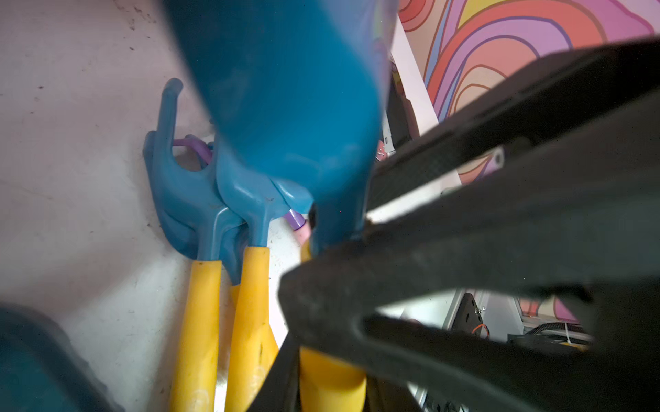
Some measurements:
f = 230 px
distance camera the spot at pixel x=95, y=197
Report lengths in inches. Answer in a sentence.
From the look of it, the spot at pixel x=95, y=197 is 5.4 inches from the camera.
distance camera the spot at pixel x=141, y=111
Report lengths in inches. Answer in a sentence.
From the look of it, the spot at pixel x=141, y=111 is 6.2 inches from the camera.
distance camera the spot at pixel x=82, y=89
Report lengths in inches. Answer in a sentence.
From the look of it, the spot at pixel x=82, y=89 is 5.5 inches from the camera.
